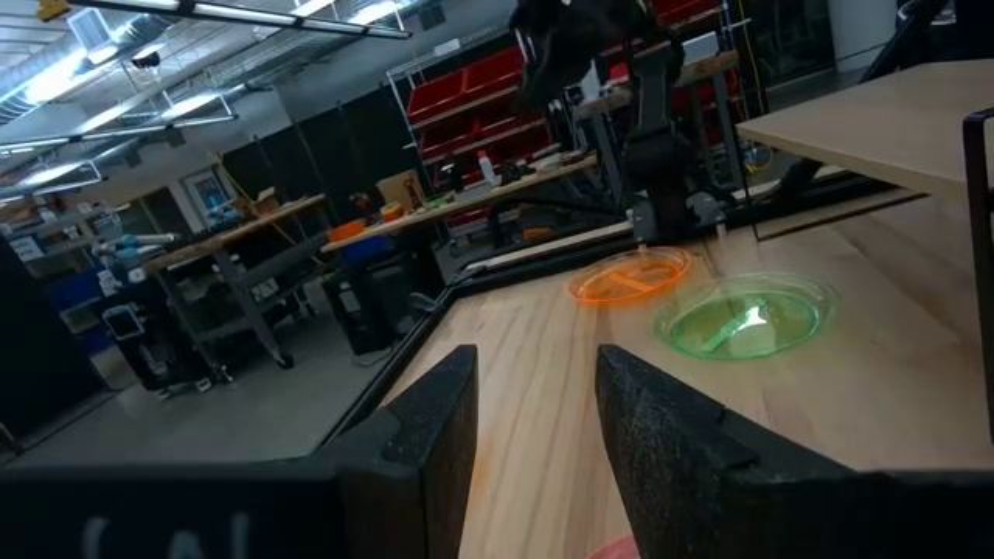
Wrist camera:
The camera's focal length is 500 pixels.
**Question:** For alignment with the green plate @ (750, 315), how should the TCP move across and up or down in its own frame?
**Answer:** right: 9.0 in, then down: 5.4 in

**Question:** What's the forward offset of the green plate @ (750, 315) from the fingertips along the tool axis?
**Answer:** 13.6 in

